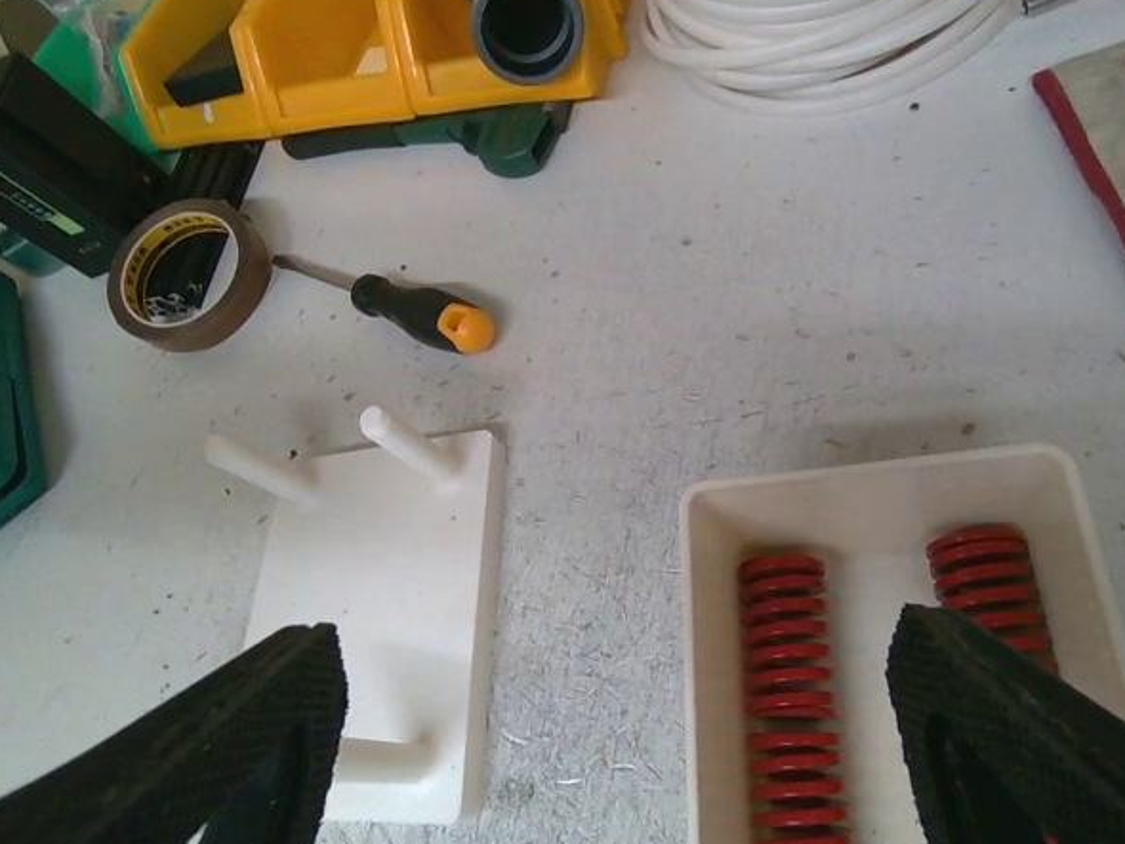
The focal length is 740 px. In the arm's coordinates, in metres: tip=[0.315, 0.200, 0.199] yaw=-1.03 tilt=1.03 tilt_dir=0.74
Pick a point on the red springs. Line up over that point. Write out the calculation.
Red springs: at (786, 696)
Spot straight below the gripper: (774, 750)
Error right in the image ≈ 0.005 m
Error up in the image ≈ 0.016 m
Image right, in the arm's axes = (cos(yaw), sin(yaw)) = (cos(-1.03), sin(-1.03)) = (0.515, -0.857)
Image up, in the arm's axes = (-sin(yaw), cos(yaw)) = (0.857, 0.515)
Move = error right × image right + error up × image up = 0.005 × (0.515, -0.857) + 0.016 × (0.857, 0.515) = (0.016, 0.004) m
Target = tip + move = (0.315, 0.200) + (0.016, 0.004) = (0.331, 0.204) m
Distance to move = √(0.016² + 0.004²) = 0.016 m
Lined up to begin with (within 0.02 m)? 0.016 < 0.02, so yes
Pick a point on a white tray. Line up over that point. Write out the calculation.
White tray: at (878, 496)
Spot straight below the gripper: (774, 750)
Error right in the image ≈ 0.042 m
Error up in the image ≈ 0.068 m
Image right, in the arm's axes = (cos(yaw), sin(yaw)) = (cos(-1.03), sin(-1.03)) = (0.515, -0.857)
Image up, in the arm's axes = (-sin(yaw), cos(yaw)) = (0.857, 0.515)
Move = error right × image right + error up × image up = 0.042 × (0.515, -0.857) + 0.068 × (0.857, 0.515) = (0.080, -0.001) m
Target = tip + move = (0.315, 0.200) + (0.080, -0.001) = (0.395, 0.199) m
Distance to move = √(0.080² + (-0.001)²) = 0.080 m
Lined up to begin with (within 0.02 m)? 0.080 ≥ 0.02, so no
